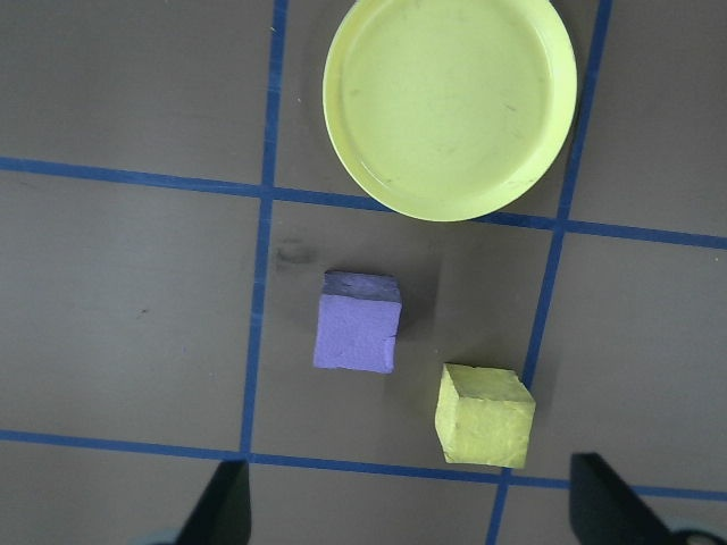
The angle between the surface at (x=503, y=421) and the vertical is 89 degrees.
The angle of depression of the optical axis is 76 degrees.
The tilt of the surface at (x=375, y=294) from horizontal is 85 degrees.
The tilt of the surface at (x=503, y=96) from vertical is 88 degrees.
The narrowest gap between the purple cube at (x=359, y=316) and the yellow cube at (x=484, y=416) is 6 cm.
